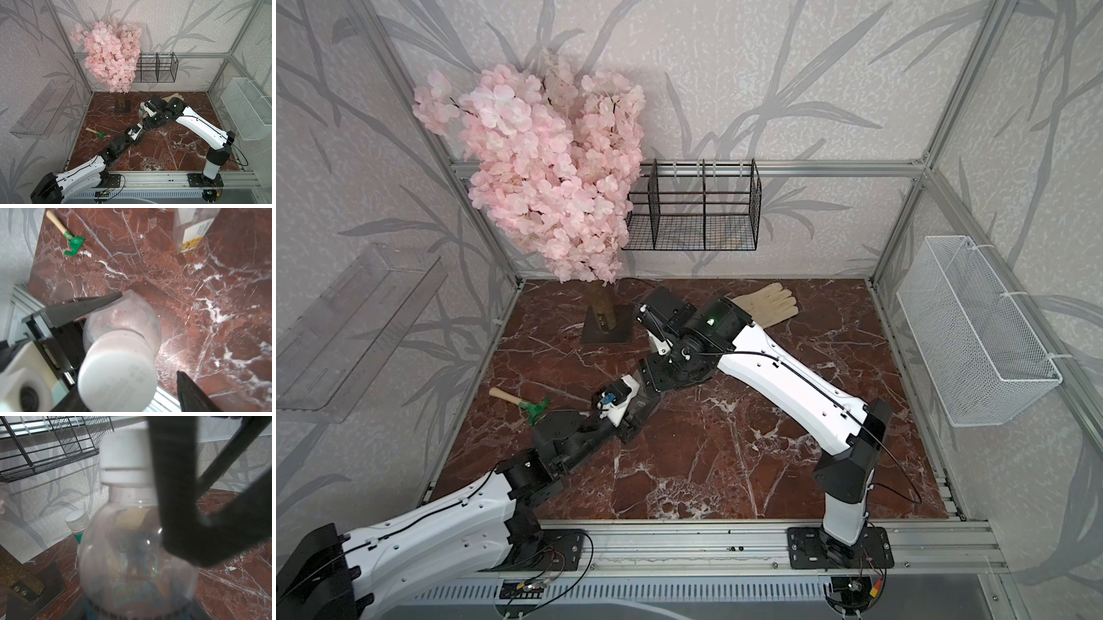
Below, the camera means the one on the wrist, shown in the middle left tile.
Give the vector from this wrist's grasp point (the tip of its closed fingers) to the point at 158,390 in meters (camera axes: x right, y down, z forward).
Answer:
(0.074, 0.190, 0.274)

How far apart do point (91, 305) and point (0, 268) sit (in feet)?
1.906

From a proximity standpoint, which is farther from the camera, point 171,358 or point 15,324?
point 15,324

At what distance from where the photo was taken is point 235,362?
0.299 metres

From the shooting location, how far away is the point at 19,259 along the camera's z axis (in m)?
0.467

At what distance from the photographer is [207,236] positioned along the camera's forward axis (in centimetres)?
28.7

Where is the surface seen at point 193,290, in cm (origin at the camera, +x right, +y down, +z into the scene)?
(15.2, -4.7, 30.8)

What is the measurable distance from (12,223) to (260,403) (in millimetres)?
918

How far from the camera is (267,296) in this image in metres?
0.268

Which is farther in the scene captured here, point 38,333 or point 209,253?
point 209,253

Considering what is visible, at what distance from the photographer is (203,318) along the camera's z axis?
1.013 ft

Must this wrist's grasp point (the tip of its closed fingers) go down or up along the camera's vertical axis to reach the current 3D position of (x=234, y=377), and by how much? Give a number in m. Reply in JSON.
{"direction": "down", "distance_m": 0.114}

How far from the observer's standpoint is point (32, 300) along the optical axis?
0.473 m

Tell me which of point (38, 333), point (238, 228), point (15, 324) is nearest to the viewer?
point (38, 333)

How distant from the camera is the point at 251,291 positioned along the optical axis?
27.5cm

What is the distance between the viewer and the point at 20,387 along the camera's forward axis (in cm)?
6.6

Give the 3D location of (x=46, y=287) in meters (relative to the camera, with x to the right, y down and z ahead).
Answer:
(-0.352, -0.083, 0.446)

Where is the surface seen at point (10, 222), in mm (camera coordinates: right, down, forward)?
(-439, -286, 398)

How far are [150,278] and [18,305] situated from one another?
58.6 centimetres

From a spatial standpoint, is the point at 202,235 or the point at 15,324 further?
the point at 15,324

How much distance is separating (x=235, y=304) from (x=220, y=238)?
15.4 centimetres

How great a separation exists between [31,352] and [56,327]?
29 mm

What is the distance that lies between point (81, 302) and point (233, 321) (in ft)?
1.146

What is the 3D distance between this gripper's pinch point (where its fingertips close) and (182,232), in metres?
0.233

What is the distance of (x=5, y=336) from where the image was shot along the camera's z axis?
55.5 centimetres

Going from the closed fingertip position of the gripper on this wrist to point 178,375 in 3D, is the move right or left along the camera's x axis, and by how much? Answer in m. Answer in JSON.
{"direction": "right", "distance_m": 0.035}

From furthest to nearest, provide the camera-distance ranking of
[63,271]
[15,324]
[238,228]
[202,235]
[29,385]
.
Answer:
1. [15,324]
2. [63,271]
3. [238,228]
4. [202,235]
5. [29,385]
